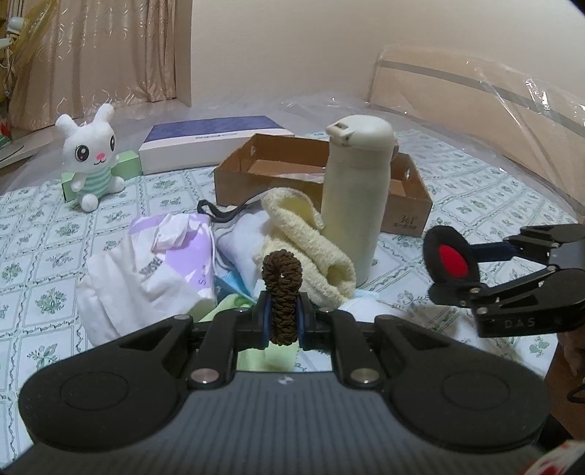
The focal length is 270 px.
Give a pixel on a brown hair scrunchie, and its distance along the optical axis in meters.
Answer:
[282, 289], 0.128 meters

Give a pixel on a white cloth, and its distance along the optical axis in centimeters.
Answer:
(117,289), 16.5 centimeters

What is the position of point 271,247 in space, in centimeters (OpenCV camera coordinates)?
(-1.2, 1.5, 26.0)

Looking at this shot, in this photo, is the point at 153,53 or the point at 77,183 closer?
the point at 77,183

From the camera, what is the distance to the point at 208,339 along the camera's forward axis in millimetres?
77

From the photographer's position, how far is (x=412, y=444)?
3.5cm

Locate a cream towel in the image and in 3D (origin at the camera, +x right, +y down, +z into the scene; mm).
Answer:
(311, 241), at (25, 10, 254)

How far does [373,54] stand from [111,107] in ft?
5.712

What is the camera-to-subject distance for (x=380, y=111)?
4.597 ft

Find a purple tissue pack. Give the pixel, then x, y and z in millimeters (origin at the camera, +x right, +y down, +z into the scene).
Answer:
(183, 252), at (-91, 19, 234)

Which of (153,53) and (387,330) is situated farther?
(153,53)

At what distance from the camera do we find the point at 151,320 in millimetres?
171

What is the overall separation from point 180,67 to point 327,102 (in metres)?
0.912

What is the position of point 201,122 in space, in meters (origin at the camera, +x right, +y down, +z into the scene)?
(-0.237, -0.309, 0.709)

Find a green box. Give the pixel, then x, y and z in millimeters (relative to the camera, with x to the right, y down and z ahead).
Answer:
(128, 164), at (-335, -143, 507)

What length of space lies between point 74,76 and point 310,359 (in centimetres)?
217.5

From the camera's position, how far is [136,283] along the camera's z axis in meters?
0.171

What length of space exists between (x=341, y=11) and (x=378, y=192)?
167.0cm

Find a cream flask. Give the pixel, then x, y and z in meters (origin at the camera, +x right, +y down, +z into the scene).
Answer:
(355, 197), at (0.064, -0.030, 0.242)

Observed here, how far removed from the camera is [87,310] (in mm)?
172

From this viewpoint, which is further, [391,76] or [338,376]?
[391,76]

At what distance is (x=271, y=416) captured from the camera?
0.047 m

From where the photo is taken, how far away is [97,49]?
4.060 ft
